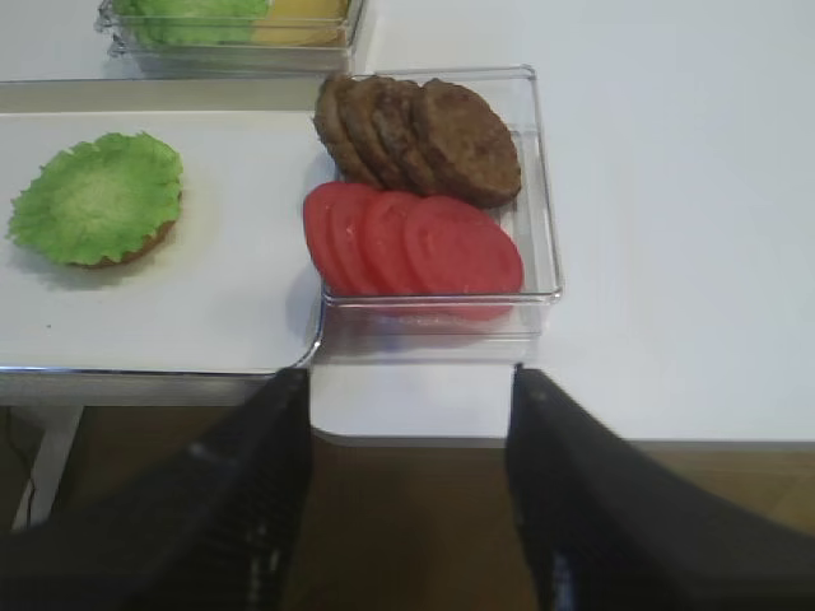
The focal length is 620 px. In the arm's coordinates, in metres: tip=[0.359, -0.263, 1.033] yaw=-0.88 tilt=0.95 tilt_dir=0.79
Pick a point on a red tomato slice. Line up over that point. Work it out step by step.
Red tomato slice: at (383, 225)
Spot straight below the gripper: (466, 574)
Offset right in the picture: about -0.038 m
Offset up in the picture: about 0.182 m
Picture right, in the arm's axes = (cos(yaw), sin(yaw)) = (cos(-0.88), sin(-0.88)) = (0.637, -0.771)
Picture up, in the arm's axes = (-sin(yaw), cos(yaw)) = (0.771, 0.637)
Move = offset right * picture right + offset up * picture up = -0.038 * (0.637, -0.771) + 0.182 * (0.771, 0.637) = (0.116, 0.145) m
New position = tip + move = (0.359, -0.263) + (0.116, 0.145) = (0.475, -0.118) m
Length of the move = sqrt(0.116^2 + 0.145^2) = 0.186 m
Lined up already (within 0.02 m)? 0.186 >= 0.02, so no
